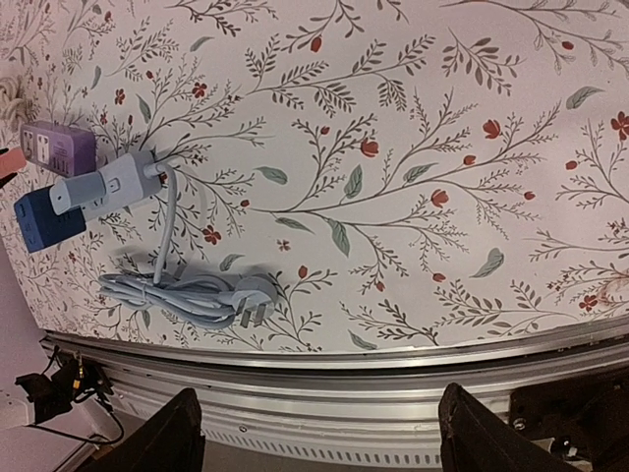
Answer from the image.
In the approach direction, what's the distance between the fingertips and the blue socket block in inches? No need to be exact. -> 7
In the picture from the camera on the wrist, what's the up/down difference between the purple power strip and the gripper's direction line in inches? No need to be exact. Count up as positive. -> 2
Which way must you shift to be aligned with the purple power strip: left or right? -> left
from the fingertips, is the plug @ (254, 294) under 3.2 inches away -> Nope
The purple power strip is how far from the camera in inches? No need to be exact. -> 11
